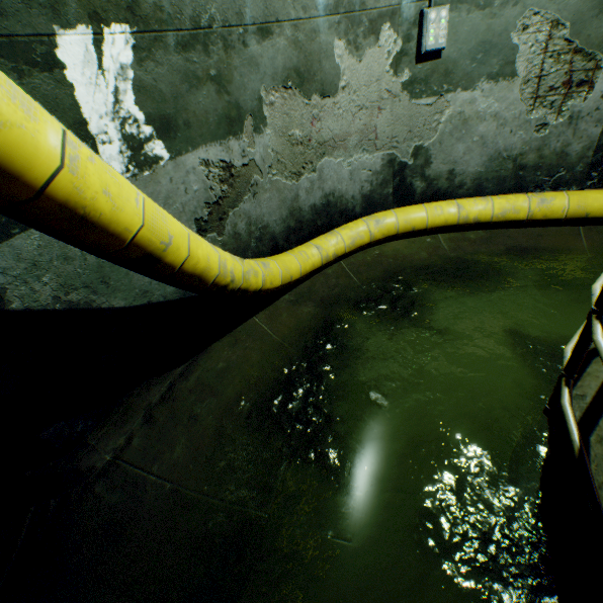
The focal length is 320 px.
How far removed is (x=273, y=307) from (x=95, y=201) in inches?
117

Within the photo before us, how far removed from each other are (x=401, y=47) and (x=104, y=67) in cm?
330

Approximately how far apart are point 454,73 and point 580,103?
1687 mm

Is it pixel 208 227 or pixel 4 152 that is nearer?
pixel 4 152

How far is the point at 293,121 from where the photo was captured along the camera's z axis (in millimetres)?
3854

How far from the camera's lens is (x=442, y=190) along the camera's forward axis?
16.3 ft

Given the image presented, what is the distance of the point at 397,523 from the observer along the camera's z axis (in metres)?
2.45

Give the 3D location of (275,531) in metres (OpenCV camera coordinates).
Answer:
(-0.20, 1.78, 2.54)

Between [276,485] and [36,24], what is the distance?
11.6 feet

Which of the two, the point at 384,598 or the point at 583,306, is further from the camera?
the point at 583,306

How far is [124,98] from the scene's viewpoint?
2524 millimetres

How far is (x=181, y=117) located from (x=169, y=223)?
5.51ft

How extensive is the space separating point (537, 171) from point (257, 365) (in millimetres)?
4855

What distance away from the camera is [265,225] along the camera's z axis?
420 centimetres

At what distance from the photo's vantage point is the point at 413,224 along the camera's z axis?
189 inches

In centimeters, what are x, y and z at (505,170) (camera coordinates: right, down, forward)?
(303, -195, 473)

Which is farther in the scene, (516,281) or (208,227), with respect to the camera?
(516,281)

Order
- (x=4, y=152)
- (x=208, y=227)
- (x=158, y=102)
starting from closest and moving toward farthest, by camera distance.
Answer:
(x=4, y=152)
(x=158, y=102)
(x=208, y=227)

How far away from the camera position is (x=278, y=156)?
12.9 ft

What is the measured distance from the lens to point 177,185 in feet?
10.2

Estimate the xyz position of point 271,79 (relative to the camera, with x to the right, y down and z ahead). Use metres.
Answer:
(-0.32, -2.41, 3.47)

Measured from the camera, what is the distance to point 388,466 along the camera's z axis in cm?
278

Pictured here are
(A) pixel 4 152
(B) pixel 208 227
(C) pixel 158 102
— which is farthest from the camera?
(B) pixel 208 227
